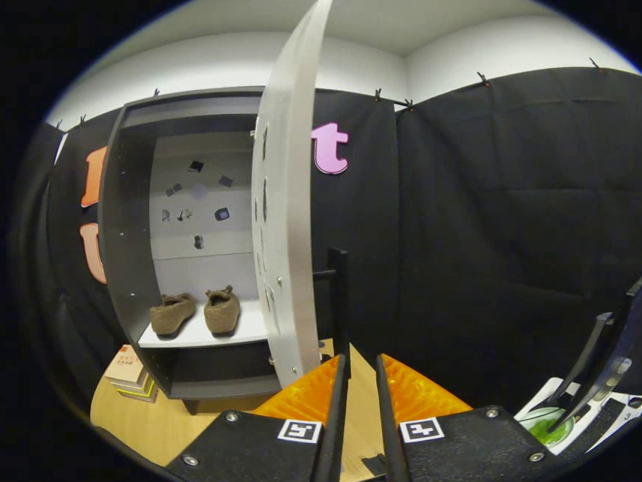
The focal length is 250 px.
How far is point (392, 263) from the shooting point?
1.19 metres

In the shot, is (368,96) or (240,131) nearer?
(240,131)

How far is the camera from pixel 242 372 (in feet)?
1.80

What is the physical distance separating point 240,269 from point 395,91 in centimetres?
150.6

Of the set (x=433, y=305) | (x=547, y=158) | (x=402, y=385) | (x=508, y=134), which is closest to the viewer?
(x=402, y=385)

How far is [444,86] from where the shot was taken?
1.03 meters

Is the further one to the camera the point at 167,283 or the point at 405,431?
the point at 167,283

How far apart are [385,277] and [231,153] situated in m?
0.94

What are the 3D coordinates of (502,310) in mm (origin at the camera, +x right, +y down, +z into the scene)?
(630, 278, 659)

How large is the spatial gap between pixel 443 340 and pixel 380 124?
4.172 feet

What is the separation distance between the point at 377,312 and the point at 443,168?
0.87 metres

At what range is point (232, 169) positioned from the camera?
2.344ft

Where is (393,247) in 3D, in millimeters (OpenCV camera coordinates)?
(361, 37, 1189)

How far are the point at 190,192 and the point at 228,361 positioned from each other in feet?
1.91

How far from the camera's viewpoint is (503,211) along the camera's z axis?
0.67 m

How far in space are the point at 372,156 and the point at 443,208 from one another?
1.505ft

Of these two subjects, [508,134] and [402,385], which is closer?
[402,385]

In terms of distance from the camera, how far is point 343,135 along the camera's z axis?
1.09 metres

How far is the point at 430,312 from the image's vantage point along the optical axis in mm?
1013

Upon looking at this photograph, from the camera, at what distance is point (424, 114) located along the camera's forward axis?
3.292 ft

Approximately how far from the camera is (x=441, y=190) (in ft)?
3.13

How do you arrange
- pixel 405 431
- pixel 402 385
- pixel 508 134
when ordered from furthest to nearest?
pixel 508 134, pixel 402 385, pixel 405 431

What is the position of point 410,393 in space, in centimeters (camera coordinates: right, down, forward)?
(3.8, 8.1, 8.6)
